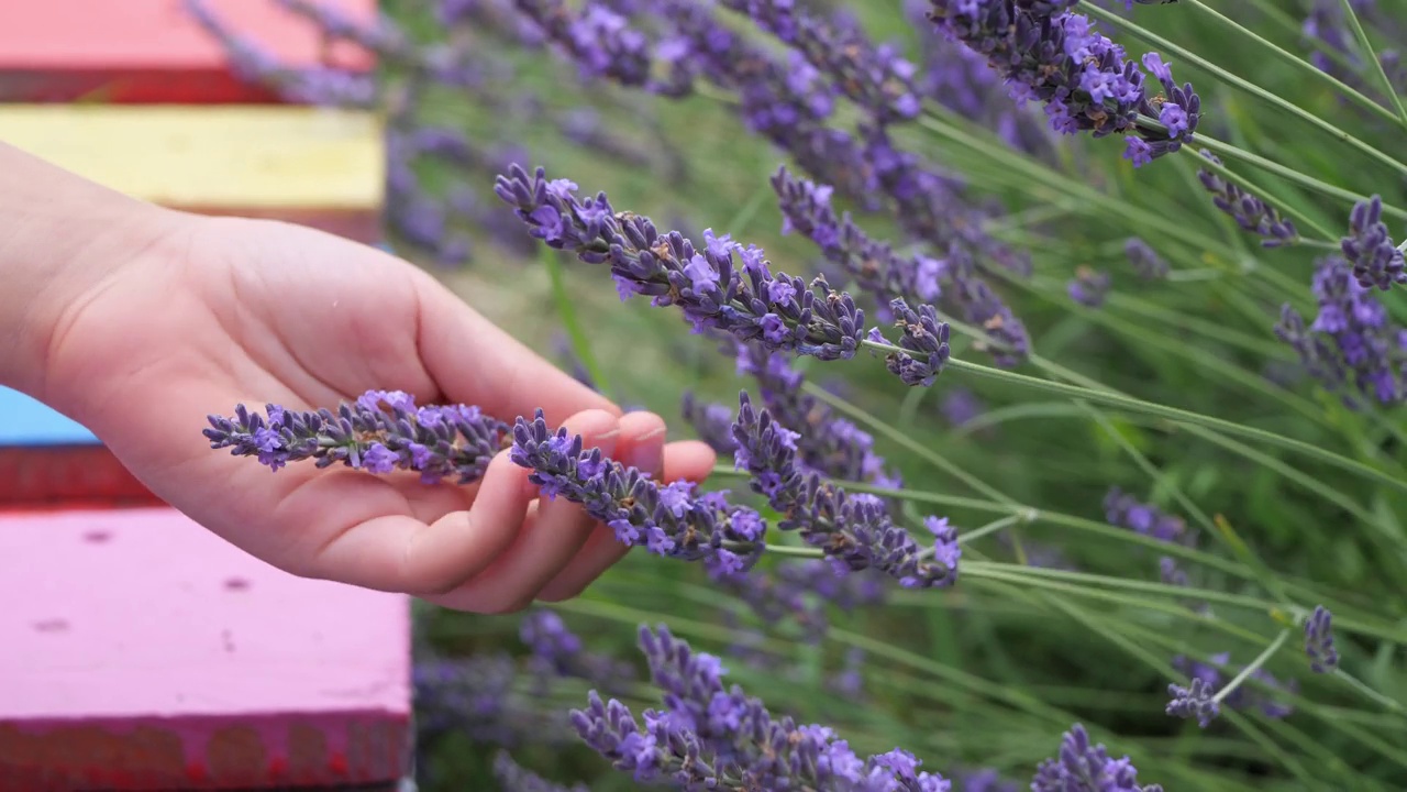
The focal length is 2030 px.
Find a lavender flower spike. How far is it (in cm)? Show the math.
Position in the image: (689, 272)
Endpoints: (496, 188), (859, 342)
Size in pixels = √((859 − 496)² + (342 − 188)²) = 394 px
Real size ≈ 7.4 cm
Depth = focal length × real size ÷ size in pixels = 2030 × 7.4 ÷ 394 = 38.1 cm
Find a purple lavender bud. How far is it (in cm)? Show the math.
Position in the image: (729, 736)
Endpoints: (588, 700), (949, 790)
Size in pixels = √((949 − 588)² + (790 − 700)²) = 372 px
Real size ≈ 7.4 cm
Depth = focal length × real size ÷ size in pixels = 2030 × 7.4 ÷ 372 = 40.4 cm
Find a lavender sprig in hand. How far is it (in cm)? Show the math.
Position in the image: (367, 436)
Endpoints: (205, 430), (506, 439)
Size in pixels = √((506 − 205)² + (439 − 430)²) = 301 px
Real size ≈ 6.3 cm
Depth = focal length × real size ÷ size in pixels = 2030 × 6.3 ÷ 301 = 42.5 cm
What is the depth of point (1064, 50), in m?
0.385
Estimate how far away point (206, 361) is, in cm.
46.9
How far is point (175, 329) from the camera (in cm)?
46.8
